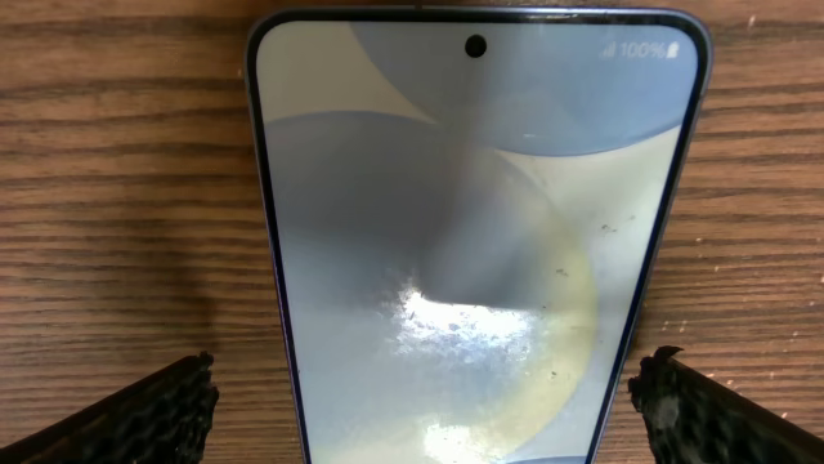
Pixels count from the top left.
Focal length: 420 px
In gripper coordinates, the vertical delta from the gripper's pointing axis to the phone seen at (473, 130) is 2.2 in up.
Seen from the camera, the phone lies at a depth of 3.0 in.
Lining my fingers up with the phone takes a sideways move of 0.5 in to the right.
